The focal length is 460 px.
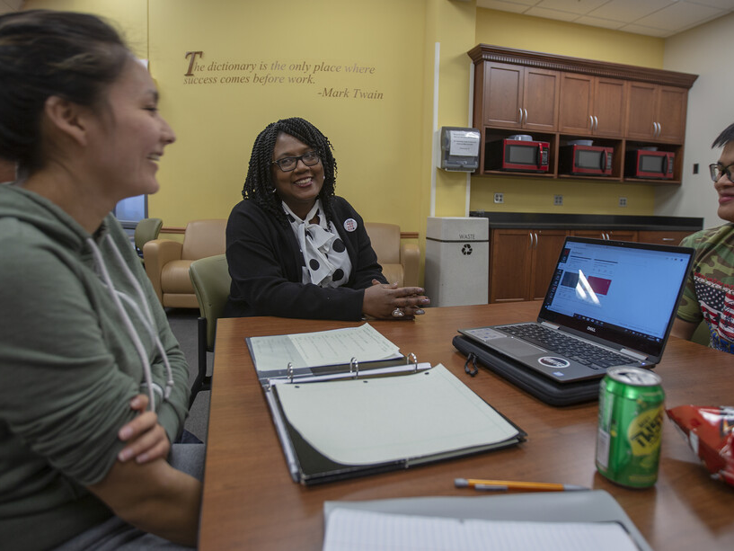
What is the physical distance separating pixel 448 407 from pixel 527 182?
4.75 m

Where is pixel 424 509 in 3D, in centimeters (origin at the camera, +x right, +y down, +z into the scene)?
(6, 25, 49)

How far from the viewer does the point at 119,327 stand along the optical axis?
736mm

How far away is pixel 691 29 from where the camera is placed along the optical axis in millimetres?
4991

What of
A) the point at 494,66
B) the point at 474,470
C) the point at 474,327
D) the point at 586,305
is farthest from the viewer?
the point at 494,66

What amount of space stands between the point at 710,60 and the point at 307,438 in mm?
6070

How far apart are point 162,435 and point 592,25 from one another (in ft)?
19.6

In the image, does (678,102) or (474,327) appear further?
(678,102)

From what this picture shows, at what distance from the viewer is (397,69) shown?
4.74 metres

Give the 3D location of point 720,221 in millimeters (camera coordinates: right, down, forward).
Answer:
(3637, -555, 4684)

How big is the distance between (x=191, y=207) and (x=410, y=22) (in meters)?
2.89

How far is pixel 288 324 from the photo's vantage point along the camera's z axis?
132 centimetres

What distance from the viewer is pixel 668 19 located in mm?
4735

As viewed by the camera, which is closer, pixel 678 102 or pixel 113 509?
pixel 113 509

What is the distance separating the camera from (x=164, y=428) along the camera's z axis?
75 centimetres

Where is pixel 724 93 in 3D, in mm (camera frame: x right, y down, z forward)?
(3626, -1848, 4610)

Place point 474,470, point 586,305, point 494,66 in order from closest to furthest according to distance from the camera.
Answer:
1. point 474,470
2. point 586,305
3. point 494,66

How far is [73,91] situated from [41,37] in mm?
80

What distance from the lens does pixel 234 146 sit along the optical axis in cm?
464

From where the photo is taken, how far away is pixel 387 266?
13.9 feet

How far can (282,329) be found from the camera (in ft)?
4.17

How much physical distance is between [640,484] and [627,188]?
223 inches

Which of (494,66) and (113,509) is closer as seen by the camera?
(113,509)
